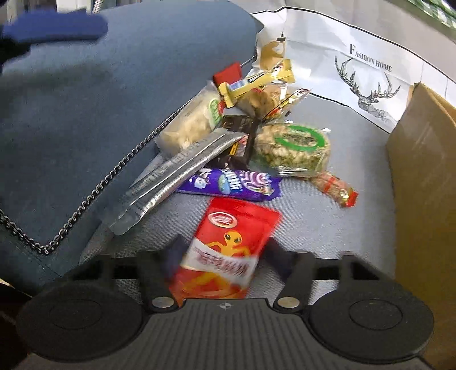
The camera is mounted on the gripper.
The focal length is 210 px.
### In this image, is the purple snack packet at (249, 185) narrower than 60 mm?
Yes

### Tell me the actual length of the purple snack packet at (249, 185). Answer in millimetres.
81

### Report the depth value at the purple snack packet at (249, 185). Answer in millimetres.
183

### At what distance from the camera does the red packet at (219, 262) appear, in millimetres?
129

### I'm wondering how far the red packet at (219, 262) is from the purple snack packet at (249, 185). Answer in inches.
3.1

